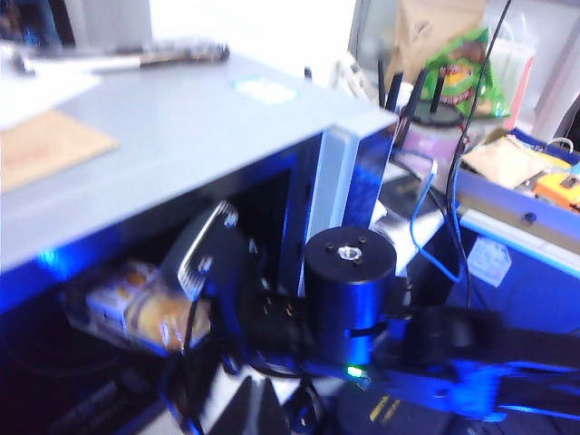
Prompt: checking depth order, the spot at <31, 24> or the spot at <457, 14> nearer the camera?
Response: The spot at <31, 24> is nearer.

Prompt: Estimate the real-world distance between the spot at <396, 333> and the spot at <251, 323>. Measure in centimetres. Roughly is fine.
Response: Estimated: 11cm.

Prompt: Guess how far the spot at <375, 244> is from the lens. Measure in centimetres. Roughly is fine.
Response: 27cm from the camera.

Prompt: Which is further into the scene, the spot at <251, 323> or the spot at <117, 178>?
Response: It would be the spot at <251, 323>.

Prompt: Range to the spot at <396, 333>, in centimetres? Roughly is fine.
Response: 27cm or so.

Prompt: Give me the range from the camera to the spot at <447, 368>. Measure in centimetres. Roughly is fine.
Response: 26cm from the camera.

